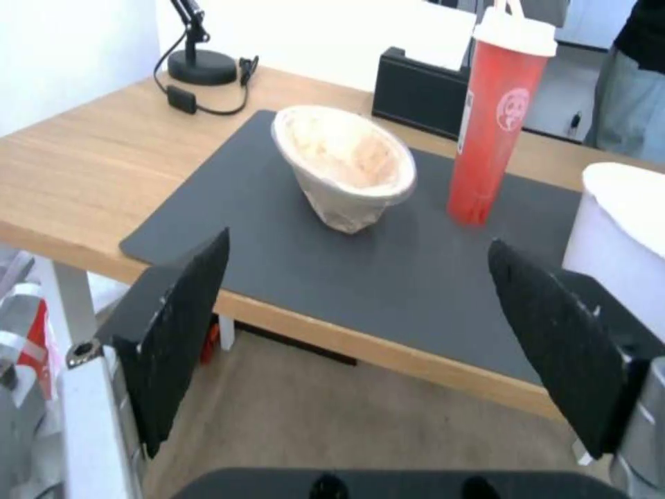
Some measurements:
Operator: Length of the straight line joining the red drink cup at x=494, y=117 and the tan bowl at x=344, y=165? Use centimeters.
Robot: It's about 18.5 cm.
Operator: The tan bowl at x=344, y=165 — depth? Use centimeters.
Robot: Looks like 46.0 cm.
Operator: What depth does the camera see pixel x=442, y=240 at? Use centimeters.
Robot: Around 41.8 cm.
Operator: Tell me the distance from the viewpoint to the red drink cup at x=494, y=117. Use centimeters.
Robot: Roughly 38.5 cm from the viewpoint.
